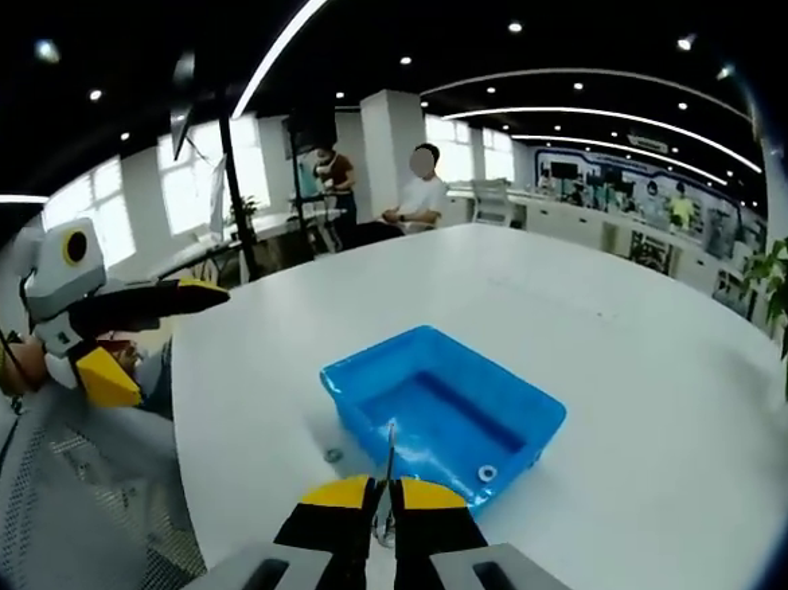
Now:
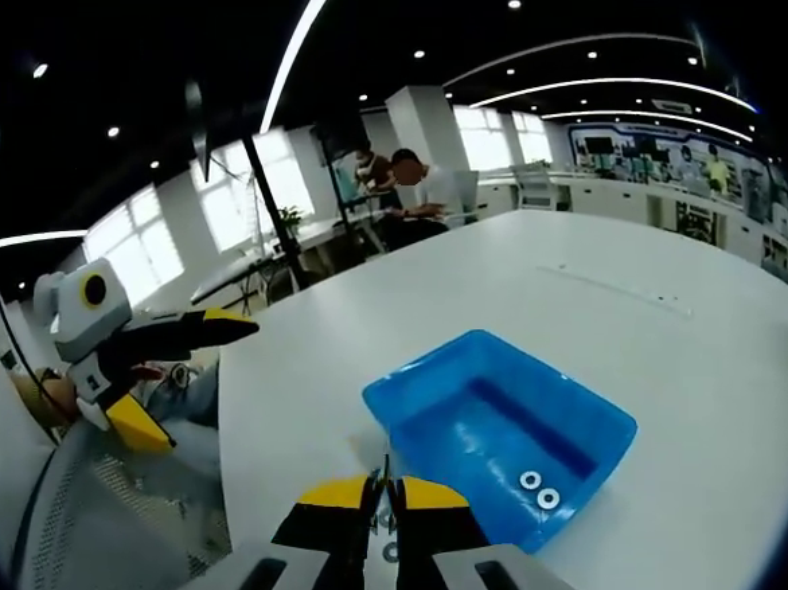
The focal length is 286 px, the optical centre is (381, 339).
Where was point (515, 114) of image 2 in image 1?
[486, 131]
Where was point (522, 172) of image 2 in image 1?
[481, 187]
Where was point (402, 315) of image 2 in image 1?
[354, 310]
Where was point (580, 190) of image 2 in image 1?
[536, 210]
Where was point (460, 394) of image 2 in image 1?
[407, 383]
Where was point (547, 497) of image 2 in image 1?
[487, 473]
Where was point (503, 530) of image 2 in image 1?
hidden
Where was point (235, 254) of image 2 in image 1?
[189, 239]
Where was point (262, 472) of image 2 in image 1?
[220, 448]
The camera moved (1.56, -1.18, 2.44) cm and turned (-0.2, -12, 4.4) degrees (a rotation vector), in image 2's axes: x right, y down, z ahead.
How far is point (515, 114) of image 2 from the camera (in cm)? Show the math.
Match in image 1: (486, 131)
Lens distortion: too large to triangulate
Depth by eye ≈ 415.1 cm
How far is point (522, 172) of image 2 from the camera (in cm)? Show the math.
Match in image 1: (481, 187)
Lens distortion: too large to triangulate
Depth by eye ≈ 219.8 cm
